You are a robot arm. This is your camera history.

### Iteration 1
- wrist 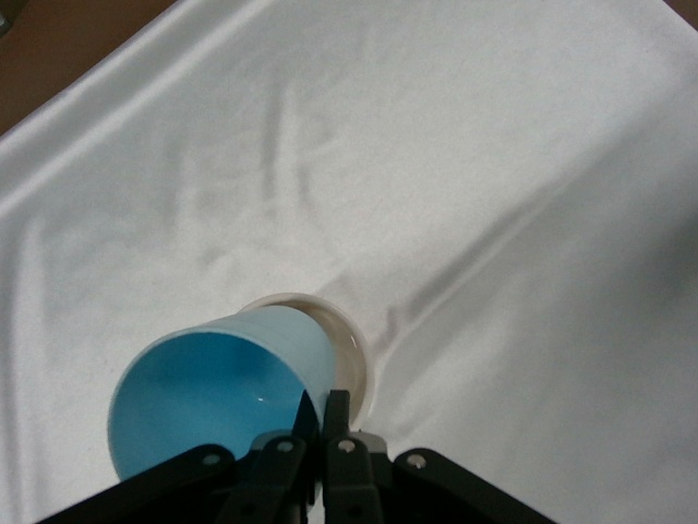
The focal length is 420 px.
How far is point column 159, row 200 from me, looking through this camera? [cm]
34.1 cm
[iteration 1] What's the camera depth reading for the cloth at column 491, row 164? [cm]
33.2 cm

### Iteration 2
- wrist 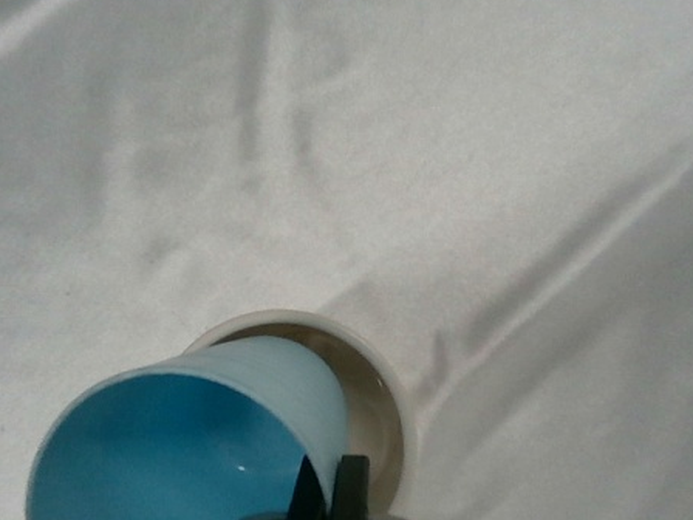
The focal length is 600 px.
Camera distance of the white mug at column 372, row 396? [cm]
27.3 cm
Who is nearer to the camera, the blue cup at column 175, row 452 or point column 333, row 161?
the blue cup at column 175, row 452
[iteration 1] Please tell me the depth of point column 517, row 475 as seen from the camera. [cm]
30.1 cm
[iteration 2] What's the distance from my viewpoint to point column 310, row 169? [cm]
30.6 cm
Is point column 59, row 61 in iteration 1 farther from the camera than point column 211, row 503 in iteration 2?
yes
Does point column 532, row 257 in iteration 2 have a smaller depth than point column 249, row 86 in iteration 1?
yes
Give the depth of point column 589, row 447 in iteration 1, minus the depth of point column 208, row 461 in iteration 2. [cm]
9.1 cm
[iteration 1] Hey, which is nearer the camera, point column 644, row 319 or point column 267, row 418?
point column 267, row 418
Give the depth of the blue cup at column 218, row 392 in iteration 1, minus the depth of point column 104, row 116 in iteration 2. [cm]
-11.6 cm
